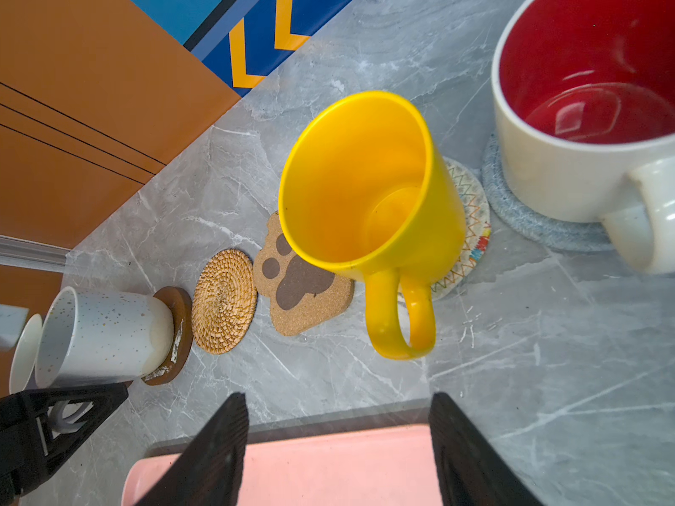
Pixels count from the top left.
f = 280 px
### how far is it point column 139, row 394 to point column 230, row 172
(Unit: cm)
28.9 centimetres

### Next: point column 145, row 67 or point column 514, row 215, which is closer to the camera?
Point column 514, row 215

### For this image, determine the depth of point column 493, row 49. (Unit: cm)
21.4 centimetres

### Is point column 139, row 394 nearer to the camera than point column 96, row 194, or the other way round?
Point column 139, row 394

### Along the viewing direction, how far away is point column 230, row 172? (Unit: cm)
37.3 centimetres

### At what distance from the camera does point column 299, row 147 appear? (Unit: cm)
15.1 centimetres

